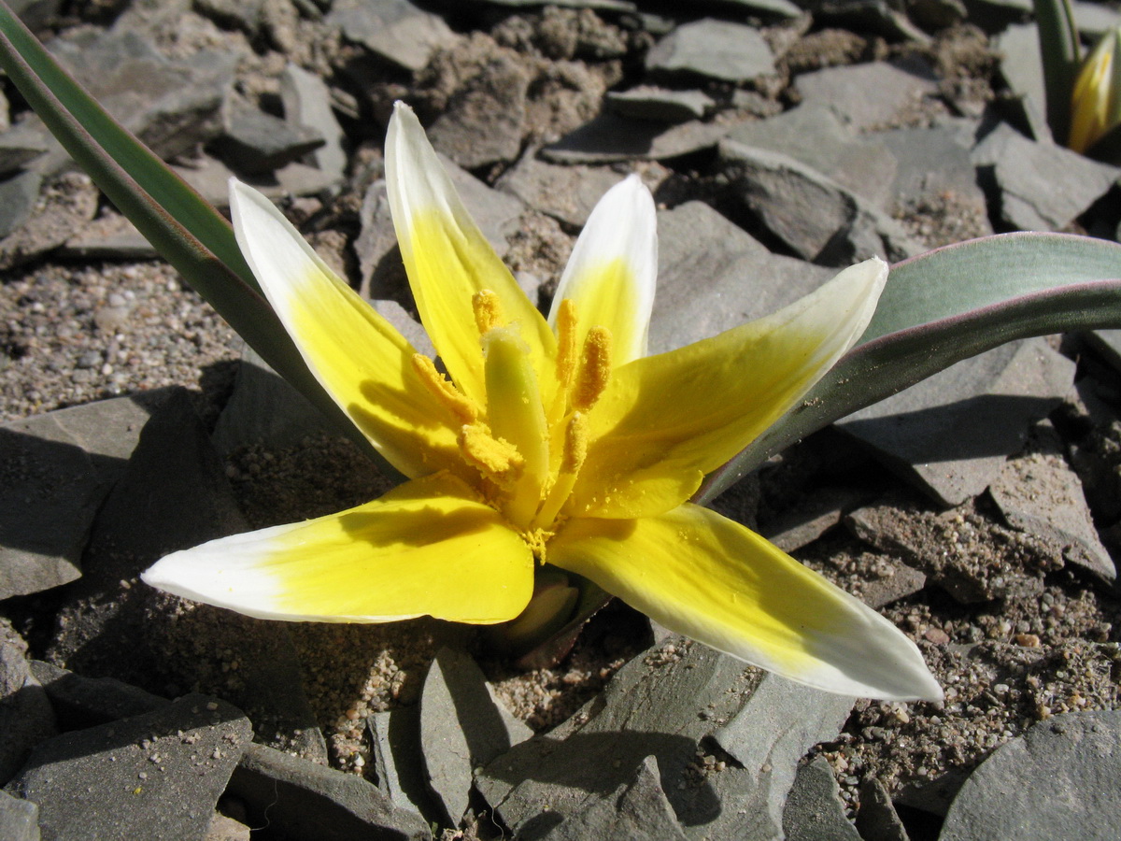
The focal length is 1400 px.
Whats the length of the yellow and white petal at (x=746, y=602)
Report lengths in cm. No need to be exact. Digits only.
3
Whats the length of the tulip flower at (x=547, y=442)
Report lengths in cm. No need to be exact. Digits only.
6
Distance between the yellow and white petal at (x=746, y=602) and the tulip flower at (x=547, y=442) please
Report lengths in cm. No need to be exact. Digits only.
2
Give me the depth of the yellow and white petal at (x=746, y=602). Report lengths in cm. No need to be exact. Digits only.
10
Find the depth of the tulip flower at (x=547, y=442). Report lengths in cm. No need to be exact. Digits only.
11
